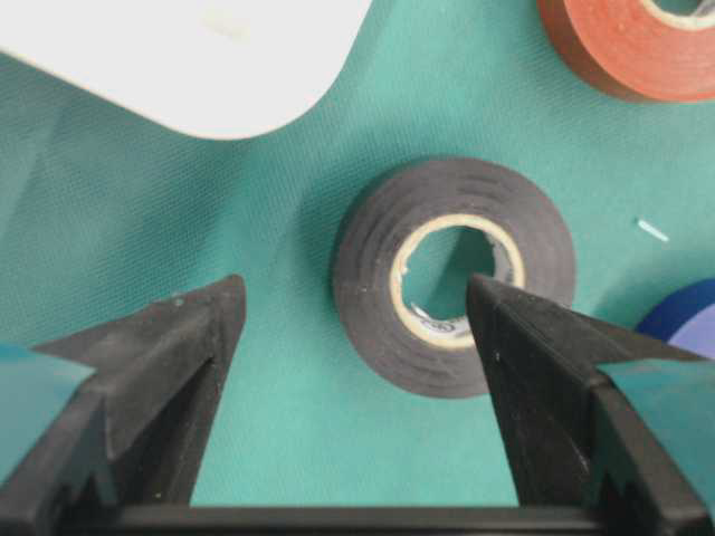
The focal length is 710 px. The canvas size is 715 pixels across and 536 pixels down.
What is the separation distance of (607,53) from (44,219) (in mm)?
162

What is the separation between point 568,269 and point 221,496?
0.12m

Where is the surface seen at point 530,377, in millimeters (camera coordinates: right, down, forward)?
(29, 18, 113)

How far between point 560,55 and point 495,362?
0.347ft

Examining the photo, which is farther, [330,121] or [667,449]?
[330,121]

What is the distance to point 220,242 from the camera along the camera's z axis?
0.21 m

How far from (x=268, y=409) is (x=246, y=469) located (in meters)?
0.02

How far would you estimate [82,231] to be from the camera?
0.668 feet

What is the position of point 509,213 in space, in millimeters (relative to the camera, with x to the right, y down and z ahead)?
(44, -13, 192)

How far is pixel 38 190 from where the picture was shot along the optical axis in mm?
201

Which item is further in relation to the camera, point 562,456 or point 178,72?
point 178,72

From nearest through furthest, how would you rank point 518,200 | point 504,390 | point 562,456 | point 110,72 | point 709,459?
point 709,459 → point 562,456 → point 504,390 → point 110,72 → point 518,200

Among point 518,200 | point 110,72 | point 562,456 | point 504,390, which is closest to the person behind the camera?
point 562,456

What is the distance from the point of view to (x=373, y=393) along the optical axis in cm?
21.8

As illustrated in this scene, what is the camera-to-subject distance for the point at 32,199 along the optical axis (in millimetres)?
201

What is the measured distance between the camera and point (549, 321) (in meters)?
0.11

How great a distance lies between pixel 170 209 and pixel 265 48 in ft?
0.17

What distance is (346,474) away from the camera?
0.22 metres

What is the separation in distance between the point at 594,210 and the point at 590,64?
44 mm

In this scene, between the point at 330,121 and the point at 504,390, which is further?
the point at 330,121

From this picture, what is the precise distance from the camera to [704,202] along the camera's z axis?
0.21m

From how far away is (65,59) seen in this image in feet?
0.53

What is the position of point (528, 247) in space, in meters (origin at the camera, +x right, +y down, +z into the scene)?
(0.050, -0.004, 0.194)
